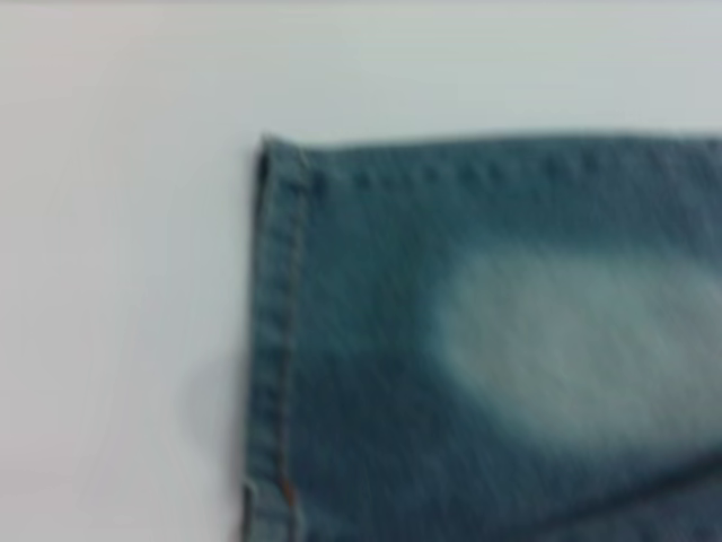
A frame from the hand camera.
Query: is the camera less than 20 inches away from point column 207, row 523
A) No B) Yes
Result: B) Yes
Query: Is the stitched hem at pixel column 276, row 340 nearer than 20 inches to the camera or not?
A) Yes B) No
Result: A) Yes
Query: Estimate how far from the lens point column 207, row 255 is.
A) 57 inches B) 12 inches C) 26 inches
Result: B) 12 inches
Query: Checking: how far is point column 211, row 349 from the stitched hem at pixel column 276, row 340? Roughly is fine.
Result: 1 inch
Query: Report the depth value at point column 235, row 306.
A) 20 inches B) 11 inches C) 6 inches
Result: B) 11 inches
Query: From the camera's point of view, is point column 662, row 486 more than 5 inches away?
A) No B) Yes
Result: B) Yes
